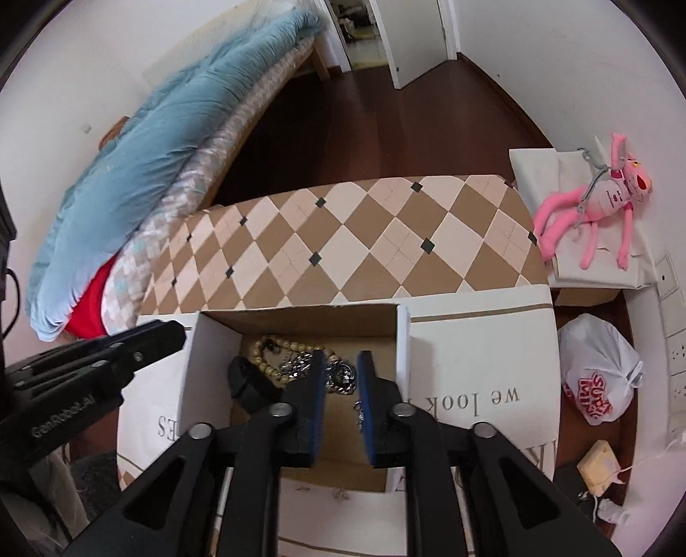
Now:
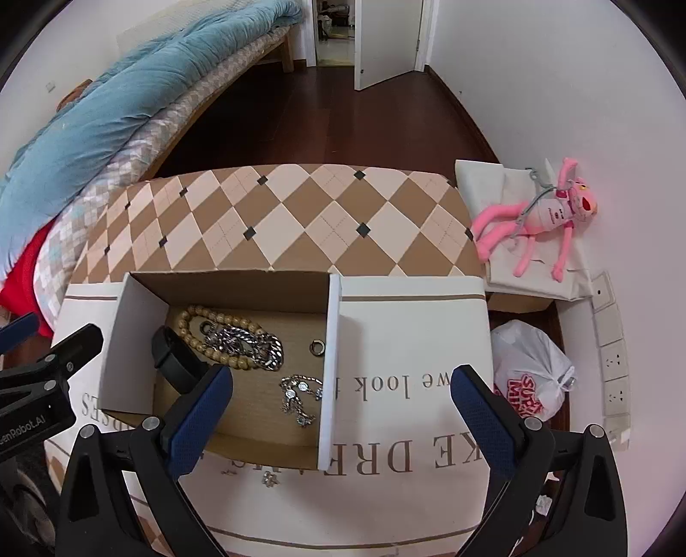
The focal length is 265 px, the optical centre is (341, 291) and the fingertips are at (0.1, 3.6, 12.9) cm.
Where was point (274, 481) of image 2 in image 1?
[345, 496]
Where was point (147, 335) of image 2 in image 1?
[223, 365]
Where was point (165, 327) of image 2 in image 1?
[240, 357]
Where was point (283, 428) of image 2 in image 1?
[356, 449]
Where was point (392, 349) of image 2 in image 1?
[462, 368]
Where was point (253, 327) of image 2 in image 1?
[326, 353]
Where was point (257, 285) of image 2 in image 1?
[328, 316]
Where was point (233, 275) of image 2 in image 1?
[304, 310]
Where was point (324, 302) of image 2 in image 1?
[394, 327]
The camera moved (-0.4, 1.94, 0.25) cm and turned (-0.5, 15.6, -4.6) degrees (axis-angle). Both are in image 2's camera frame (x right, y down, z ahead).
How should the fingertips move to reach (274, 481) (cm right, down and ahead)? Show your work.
In image 1: (345, 496)
Lens distortion: too large to triangulate
Estimated depth ≈ 17.0 cm
Right of the camera ≈ -5.4 cm
Down from the camera ≈ 15.5 cm
Offset = (right, down, depth) - fingertips = (-5.4, 15.5, 17.0) - (0.1, 3.6, 12.9) = (-5.5, 11.9, 4.1) cm
Between the fingers? no
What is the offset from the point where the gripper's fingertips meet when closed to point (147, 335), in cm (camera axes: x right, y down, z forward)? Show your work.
In image 1: (223, 365)
Lens distortion: too large to triangulate
Estimated depth ≈ 19.4 cm
Right of the camera ≈ -17.8 cm
Down from the camera ≈ 4.1 cm
Offset = (right, down, depth) - fingertips = (-17.8, 4.1, 19.4) - (0.1, 3.6, 12.9) = (-17.9, 0.5, 6.5) cm
Between the fingers? no
